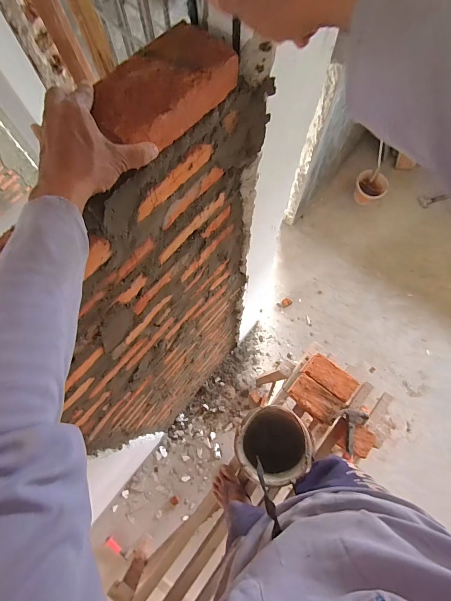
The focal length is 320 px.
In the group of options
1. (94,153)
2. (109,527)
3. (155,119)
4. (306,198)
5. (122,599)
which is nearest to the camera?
(94,153)

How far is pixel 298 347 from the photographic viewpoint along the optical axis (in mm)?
2136

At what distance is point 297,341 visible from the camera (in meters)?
2.15

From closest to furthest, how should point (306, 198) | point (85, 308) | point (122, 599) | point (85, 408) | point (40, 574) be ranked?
point (40, 574), point (85, 308), point (85, 408), point (122, 599), point (306, 198)

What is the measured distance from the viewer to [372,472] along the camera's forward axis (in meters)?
1.91

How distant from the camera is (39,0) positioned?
0.80 m

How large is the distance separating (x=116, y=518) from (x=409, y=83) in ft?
7.13

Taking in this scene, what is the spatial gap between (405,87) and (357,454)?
1.21 meters

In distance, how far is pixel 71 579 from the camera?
0.578ft

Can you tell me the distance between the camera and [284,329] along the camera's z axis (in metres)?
2.18

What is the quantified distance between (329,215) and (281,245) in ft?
1.41

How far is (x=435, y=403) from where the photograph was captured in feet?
6.52

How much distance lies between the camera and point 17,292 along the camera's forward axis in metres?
0.24

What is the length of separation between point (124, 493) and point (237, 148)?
6.379 feet

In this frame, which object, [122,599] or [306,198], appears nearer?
[122,599]

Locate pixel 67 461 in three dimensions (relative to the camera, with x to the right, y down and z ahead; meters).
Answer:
(-0.109, 0.110, 0.219)

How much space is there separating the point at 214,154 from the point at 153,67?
0.444ft

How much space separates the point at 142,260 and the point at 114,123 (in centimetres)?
21.1

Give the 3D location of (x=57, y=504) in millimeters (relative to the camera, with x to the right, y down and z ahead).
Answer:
(-102, 124, 194)

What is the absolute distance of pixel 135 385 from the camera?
0.91m

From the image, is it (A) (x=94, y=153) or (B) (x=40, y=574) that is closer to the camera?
(B) (x=40, y=574)

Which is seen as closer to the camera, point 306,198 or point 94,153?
point 94,153

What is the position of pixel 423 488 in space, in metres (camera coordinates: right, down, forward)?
(1.140, 1.081, 1.831)
